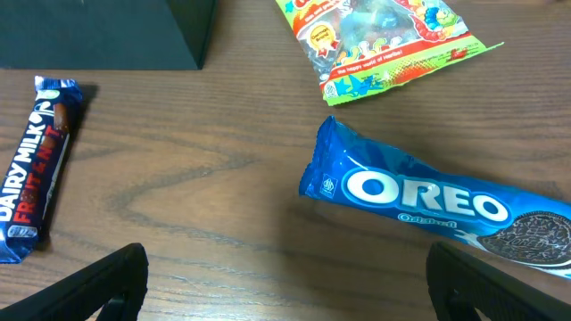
The spot at pixel (500, 202) has a depth from the camera of 0.159 metres.
The estimated distance from the spot at pixel (410, 248) to the spot at pixel (404, 269) is 0.015 metres.
The camera is separated from the spot at pixel (167, 220) by 0.209 metres.
Of the spot at pixel (473, 55) and the spot at pixel (508, 236), the shallower in depth is the spot at pixel (508, 236).
The z-distance from the camera to the spot at pixel (515, 82) is 0.236 metres.
Relative to the camera, the spot at pixel (404, 269) sits at a depth of 0.187 metres.
Along the camera's viewing axis, the spot at pixel (410, 248) is 0.192 metres out.
